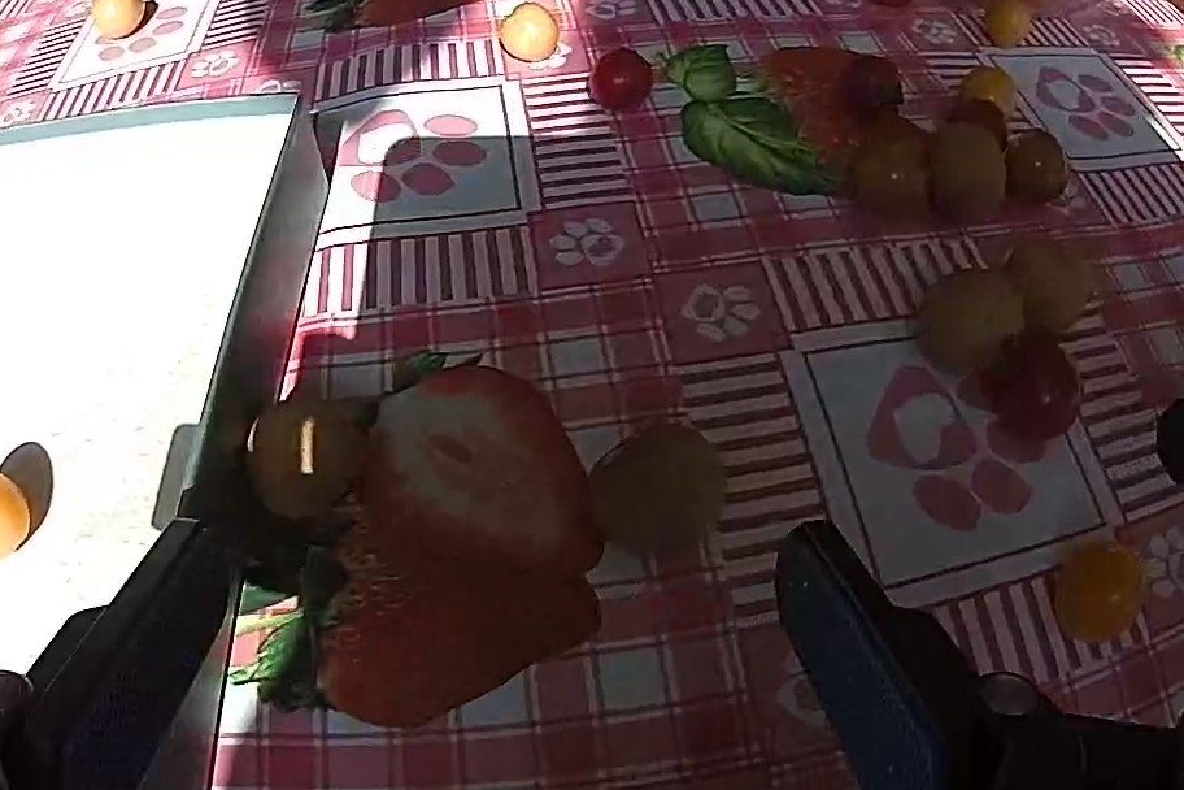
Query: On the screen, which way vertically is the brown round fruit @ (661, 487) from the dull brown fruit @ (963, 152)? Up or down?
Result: down
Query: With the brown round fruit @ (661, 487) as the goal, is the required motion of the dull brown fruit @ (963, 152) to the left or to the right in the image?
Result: left
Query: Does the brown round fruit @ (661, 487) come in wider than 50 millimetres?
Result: no
